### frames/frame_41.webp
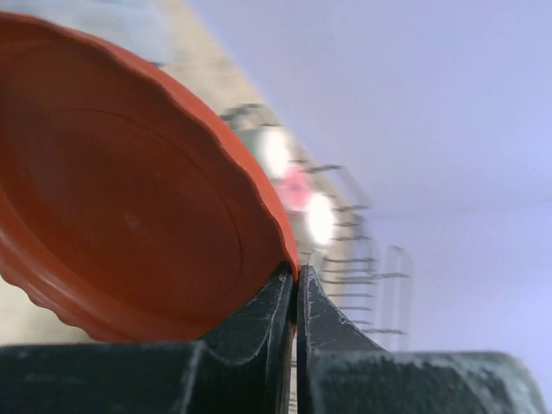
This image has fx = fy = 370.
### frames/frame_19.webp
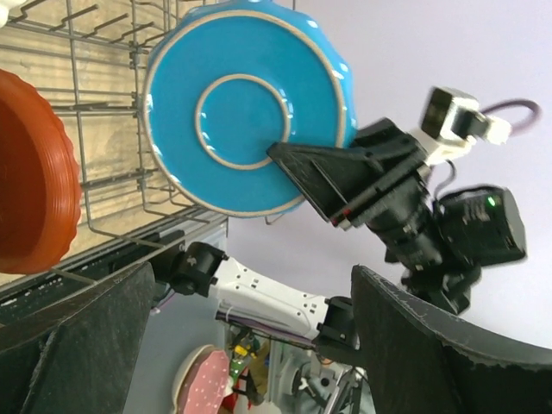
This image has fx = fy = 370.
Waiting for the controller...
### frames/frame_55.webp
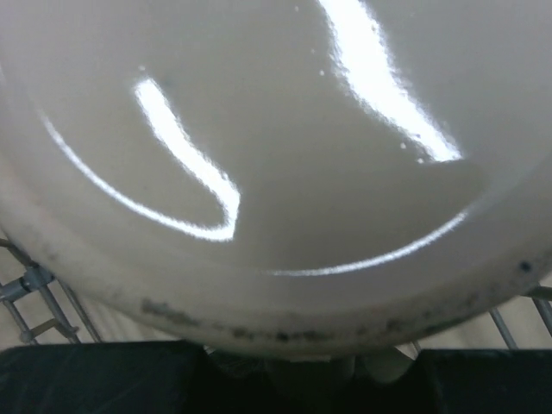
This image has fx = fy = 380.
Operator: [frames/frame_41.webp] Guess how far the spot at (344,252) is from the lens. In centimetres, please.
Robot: 103.7 cm
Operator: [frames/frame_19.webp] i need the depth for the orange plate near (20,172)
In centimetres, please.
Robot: 27.0 cm
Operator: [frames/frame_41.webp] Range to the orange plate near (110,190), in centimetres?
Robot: 15.9 cm
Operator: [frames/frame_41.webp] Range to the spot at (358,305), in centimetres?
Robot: 103.5 cm
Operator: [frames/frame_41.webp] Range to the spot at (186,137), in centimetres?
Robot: 13.1 cm
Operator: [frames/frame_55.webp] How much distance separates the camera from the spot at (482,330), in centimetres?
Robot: 28.8 cm
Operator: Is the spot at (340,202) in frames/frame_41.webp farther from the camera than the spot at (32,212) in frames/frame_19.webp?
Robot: yes
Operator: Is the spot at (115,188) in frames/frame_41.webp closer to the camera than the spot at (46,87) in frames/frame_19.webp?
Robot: yes
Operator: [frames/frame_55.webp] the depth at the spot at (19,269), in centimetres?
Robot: 26.3 cm
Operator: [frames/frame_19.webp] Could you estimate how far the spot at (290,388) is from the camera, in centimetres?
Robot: 155.7 cm
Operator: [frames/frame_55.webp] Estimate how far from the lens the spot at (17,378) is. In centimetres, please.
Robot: 3.3 cm
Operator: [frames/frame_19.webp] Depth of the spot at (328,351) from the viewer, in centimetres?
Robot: 57.3 cm
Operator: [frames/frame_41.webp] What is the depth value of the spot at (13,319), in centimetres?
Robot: 41.2 cm
